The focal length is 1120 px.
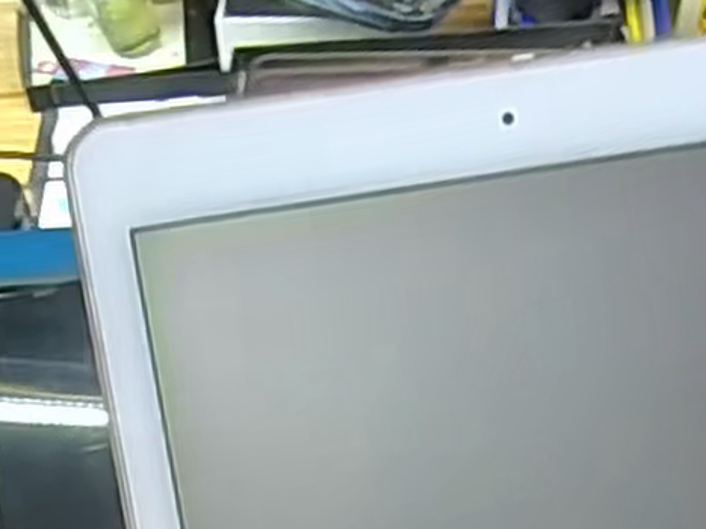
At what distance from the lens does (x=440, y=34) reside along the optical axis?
0.516 meters

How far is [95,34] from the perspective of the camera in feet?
1.992

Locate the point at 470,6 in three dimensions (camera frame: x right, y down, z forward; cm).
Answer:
(5.5, -11.9, 54.0)

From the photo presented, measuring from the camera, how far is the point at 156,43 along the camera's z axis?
61.1 cm

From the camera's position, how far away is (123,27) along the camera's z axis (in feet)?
1.965

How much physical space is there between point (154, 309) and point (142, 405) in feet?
0.061

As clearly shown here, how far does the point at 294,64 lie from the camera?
1.649ft

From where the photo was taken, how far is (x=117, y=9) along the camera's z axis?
0.597 metres

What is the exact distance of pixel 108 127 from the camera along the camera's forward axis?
0.674 feet

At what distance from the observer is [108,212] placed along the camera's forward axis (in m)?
0.206

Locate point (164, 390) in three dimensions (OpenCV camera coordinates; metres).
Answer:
(-0.036, 0.024, 0.212)

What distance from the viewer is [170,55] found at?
60.6cm

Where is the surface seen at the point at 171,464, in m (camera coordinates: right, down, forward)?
(-0.035, 0.039, 0.212)
